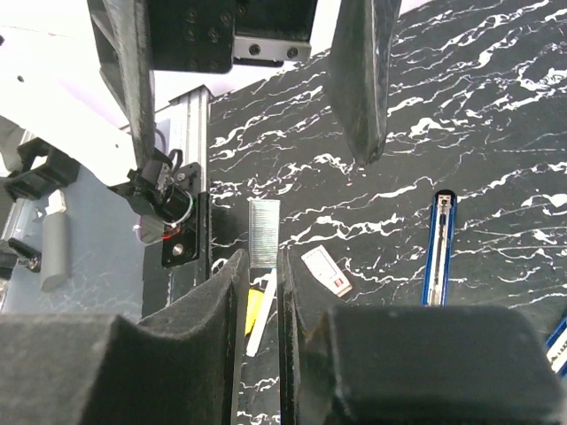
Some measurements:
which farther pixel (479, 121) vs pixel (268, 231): pixel (479, 121)
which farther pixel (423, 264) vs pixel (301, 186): pixel (301, 186)
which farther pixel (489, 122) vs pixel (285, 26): pixel (489, 122)
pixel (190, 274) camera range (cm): 54
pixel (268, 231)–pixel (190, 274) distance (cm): 42
